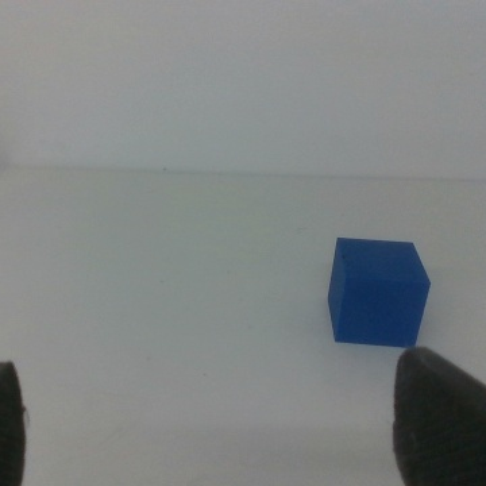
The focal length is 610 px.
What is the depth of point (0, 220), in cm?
53.7
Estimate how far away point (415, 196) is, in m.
0.593
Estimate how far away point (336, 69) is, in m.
0.574
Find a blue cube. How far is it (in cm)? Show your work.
Position in the image: (378, 284)
Edges: (375, 343), (383, 241)
Size in pixels = sqrt((383 - 375)**2 + (343 - 241)**2) = 102 px
Actual size ~ 6.6 cm
Depth = focal length * actual size / size in pixels = 610 * 6.6 / 102 = 39.5 cm
